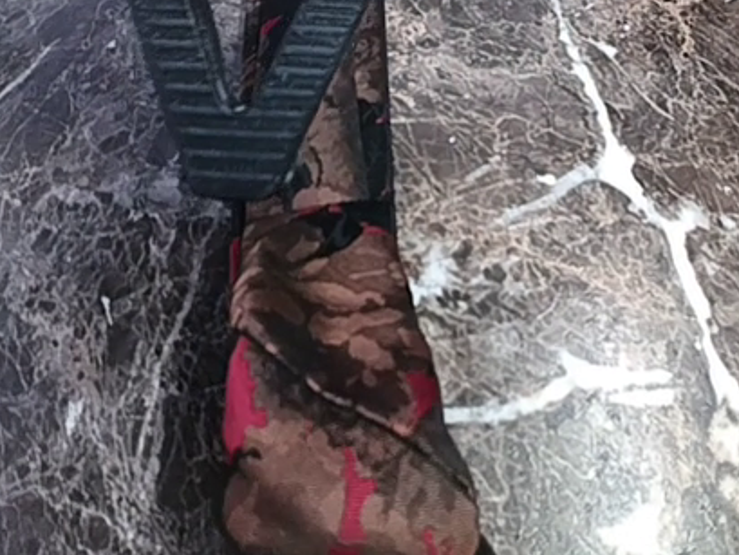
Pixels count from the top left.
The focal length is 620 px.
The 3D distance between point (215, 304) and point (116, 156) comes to 2.5 inches.
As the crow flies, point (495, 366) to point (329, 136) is 2.6 inches.
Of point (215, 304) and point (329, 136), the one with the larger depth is point (215, 304).
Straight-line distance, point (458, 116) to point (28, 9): 7.4 inches.
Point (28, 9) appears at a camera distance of 8.6 inches.
